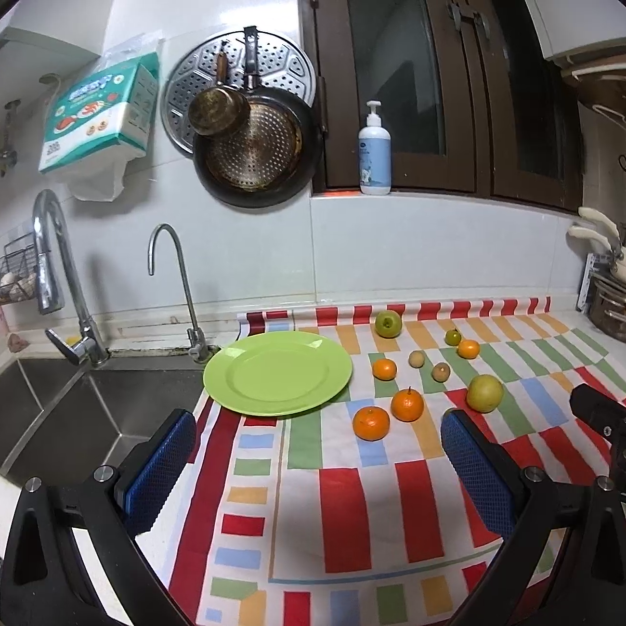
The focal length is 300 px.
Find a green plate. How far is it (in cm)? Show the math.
Location: (283, 372)
Endpoints: (204, 382), (351, 364)
Span in the image = √((351 − 204)² + (382 − 364)²) = 148 px
Physical span ≈ 21.4 cm
Distance from the camera = focal length × physical span ÷ span in the image = 300 × 21.4 ÷ 148 = 43.4 cm
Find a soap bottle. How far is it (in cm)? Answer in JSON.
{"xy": [374, 137], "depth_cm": 44.5}
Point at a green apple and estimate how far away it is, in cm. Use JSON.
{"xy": [387, 320], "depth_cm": 51.0}
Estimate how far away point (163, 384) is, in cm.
46.3
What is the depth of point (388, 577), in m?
0.172
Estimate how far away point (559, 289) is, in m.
0.577
